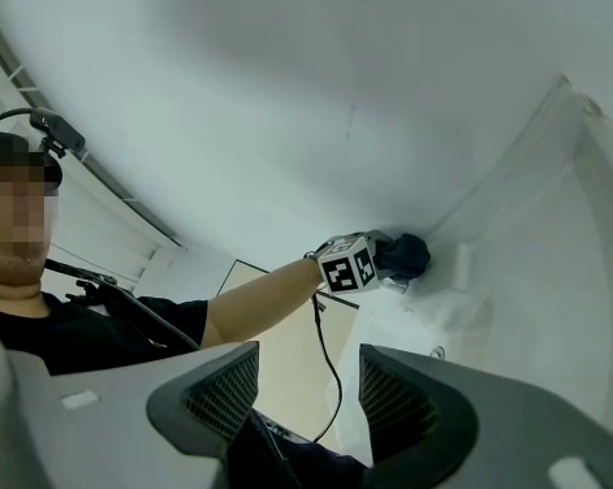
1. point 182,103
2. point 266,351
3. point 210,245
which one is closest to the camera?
point 182,103

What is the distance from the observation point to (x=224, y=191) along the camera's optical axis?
25.31 inches

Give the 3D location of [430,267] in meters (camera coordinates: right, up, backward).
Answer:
(0.290, -0.053, -0.412)

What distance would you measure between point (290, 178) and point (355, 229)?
0.677 feet

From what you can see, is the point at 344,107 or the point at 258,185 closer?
the point at 344,107

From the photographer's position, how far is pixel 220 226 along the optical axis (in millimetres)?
1013

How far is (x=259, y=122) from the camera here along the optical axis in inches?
12.91

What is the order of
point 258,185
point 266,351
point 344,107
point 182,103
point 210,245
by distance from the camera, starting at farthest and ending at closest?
point 210,245
point 266,351
point 258,185
point 182,103
point 344,107

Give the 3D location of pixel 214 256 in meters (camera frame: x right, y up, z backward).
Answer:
(-0.990, -0.131, -1.994)

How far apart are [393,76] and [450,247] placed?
33.6 cm

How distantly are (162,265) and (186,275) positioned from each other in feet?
1.20

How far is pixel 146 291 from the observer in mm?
1863

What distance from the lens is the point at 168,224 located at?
1.71 metres

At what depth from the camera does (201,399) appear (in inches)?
2.05

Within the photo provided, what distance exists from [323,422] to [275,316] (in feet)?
3.62

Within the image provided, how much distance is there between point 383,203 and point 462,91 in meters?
0.24

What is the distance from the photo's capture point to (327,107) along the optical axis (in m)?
0.25

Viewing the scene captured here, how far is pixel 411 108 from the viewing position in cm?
20.0

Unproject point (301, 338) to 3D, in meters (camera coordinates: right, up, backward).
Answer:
(-0.036, -0.617, -1.205)

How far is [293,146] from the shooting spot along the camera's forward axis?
1.138 ft

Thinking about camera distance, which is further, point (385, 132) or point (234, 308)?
point (234, 308)

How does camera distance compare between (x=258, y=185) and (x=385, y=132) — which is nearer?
(x=385, y=132)

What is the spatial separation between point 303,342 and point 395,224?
106.0cm
